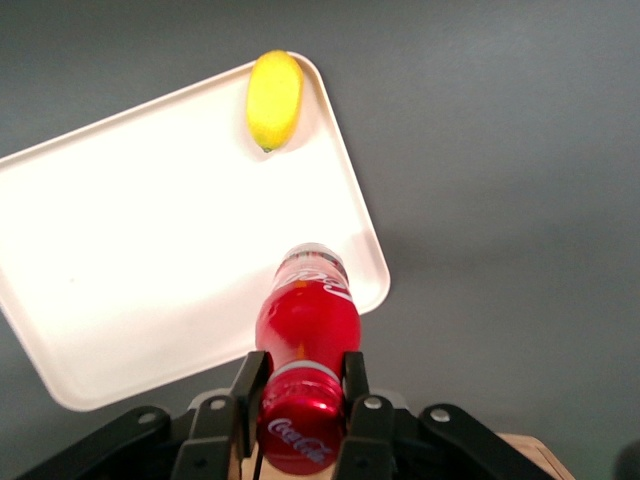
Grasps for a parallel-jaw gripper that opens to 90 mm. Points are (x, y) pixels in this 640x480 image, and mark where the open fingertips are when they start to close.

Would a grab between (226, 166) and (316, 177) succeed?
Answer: No

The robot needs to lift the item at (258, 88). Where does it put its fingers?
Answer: [[238, 98], [312, 114]]

